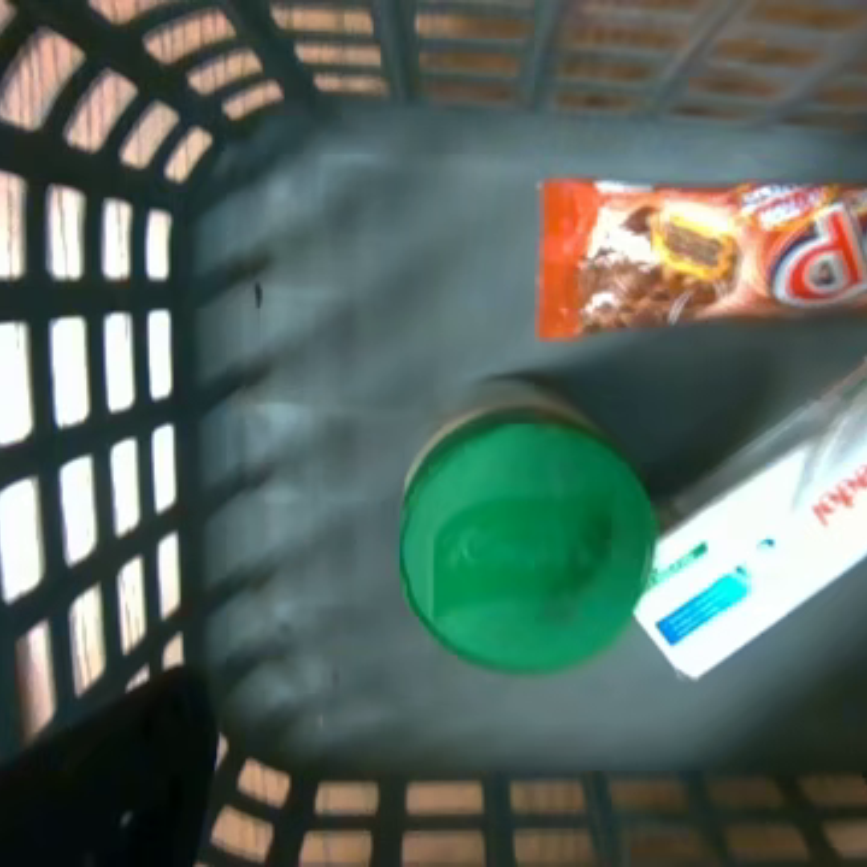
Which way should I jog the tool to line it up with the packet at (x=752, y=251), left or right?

right

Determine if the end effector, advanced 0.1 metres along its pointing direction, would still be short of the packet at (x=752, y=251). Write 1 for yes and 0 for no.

1

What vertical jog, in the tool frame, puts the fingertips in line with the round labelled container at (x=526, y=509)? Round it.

down 3 centimetres

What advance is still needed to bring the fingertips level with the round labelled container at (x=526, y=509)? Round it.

approximately 9 centimetres

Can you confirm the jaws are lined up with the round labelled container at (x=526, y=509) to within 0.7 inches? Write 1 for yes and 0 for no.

0

